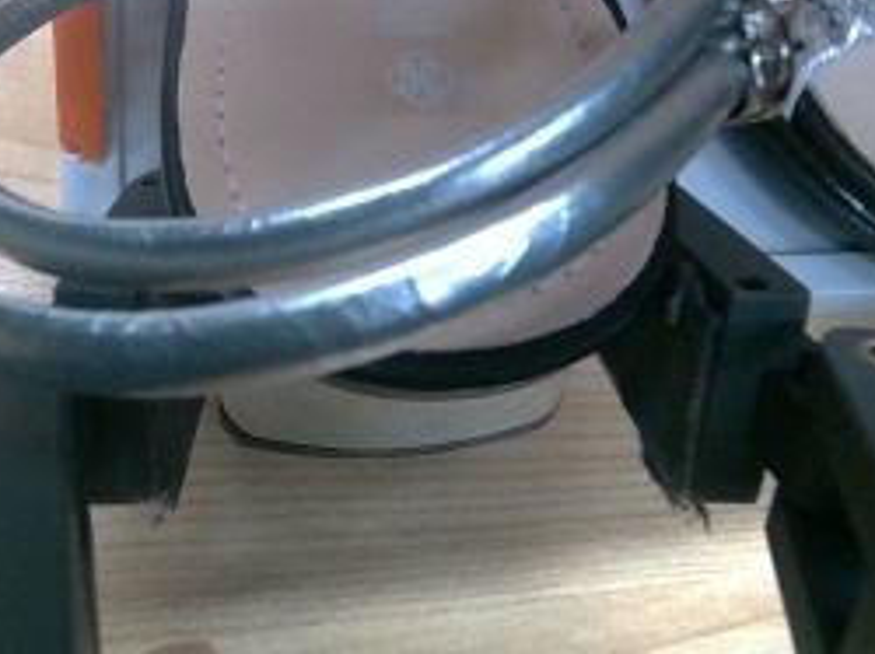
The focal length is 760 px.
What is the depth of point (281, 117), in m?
0.082
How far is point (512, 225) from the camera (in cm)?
6.2
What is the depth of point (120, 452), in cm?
7.4
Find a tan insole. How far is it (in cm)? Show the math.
Position in the image: (397, 15)
Opposite edges: (190, 15), (610, 15)
Apparent span = 610 - 190 = 420 px
Actual span ≈ 5.0 cm
Depth = focal length · actual span / apparent span = 760 · 5.0 / 420 = 9.0 cm
